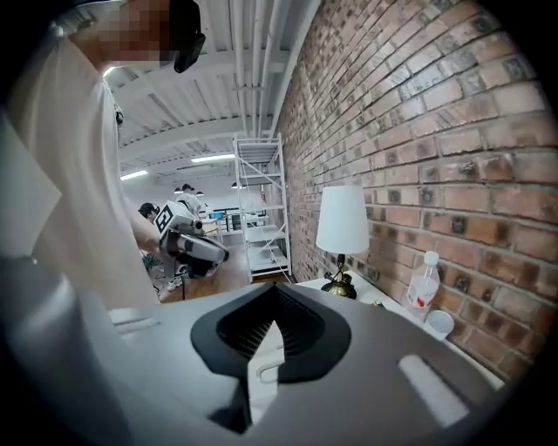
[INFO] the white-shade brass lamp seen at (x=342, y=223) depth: 313 mm
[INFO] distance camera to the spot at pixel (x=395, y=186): 326 mm
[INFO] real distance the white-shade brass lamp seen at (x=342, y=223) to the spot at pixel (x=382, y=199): 224 mm
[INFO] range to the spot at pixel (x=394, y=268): 339 mm
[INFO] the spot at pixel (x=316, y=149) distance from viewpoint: 803 mm
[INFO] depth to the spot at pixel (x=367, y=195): 452 mm
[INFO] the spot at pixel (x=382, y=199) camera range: 384 mm
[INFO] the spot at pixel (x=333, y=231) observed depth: 329 mm
